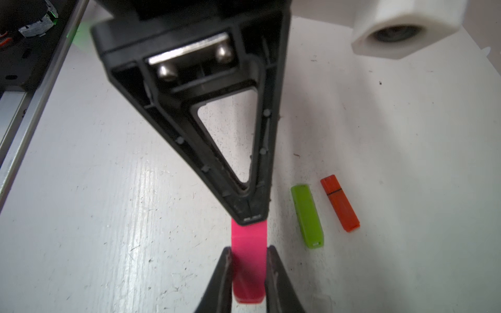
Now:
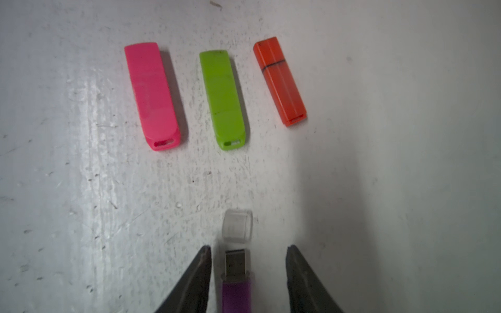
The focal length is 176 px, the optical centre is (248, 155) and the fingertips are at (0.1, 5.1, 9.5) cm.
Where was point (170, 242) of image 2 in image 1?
out of view
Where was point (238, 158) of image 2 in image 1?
[318, 254]
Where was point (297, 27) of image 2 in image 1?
[344, 164]
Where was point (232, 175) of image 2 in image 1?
[315, 265]
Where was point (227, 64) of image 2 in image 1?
[308, 193]
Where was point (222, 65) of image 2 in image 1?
[306, 194]
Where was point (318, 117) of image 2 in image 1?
[367, 224]
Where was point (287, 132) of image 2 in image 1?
[347, 235]
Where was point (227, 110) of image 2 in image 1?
[311, 223]
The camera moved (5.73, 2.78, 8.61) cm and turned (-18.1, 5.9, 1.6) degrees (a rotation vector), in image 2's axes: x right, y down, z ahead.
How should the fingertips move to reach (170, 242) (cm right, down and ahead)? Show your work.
Match in image 1: out of view, so can't triangulate
Depth by eye ≈ 10.2 cm
Right of the camera ≈ -4.6 cm
Down from the camera ≈ 4.7 cm
From the fingertips = (right, down, depth) − fingertips = (-4.6, 4.7, 10.2) − (0.1, 5.1, 9.5) = (-4.7, -0.4, 0.7) cm
Between the fingers? maybe
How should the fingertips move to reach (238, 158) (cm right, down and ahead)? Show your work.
Match in image 1: (318, 254)
Lens distortion: small
Corrected for the turn = (318, 254) rotated by (18.1, -5.9, -1.6) degrees = (293, 187)
Disparity in x = 293 − 238 = 55 px
Pixels from centre = 293 − 248 = 45 px
Depth = (focal length × move right − pixels from centre × move ahead) / disparity = (176 × 5.73 − 45 × 8.61) / 55 = (1008.48 − 387.45) / 55 = 621.03 / 55 = 11.3 cm
Right of the camera = (x − centre x) × depth / focal length = (238 − 248) × 11.3 / 176 = -0.6 cm
Down from the camera = (y − centre y) × depth / focal length = (158 − 155) × 11.3 / 176 = 0.2 cm
From the fingertips = (right, down, depth) − fingertips = (-0.6, 0.2, 11.3) − (0.1, 5.1, 9.5) = (-0.7, -4.9, 1.8) cm
Between the fingers? no
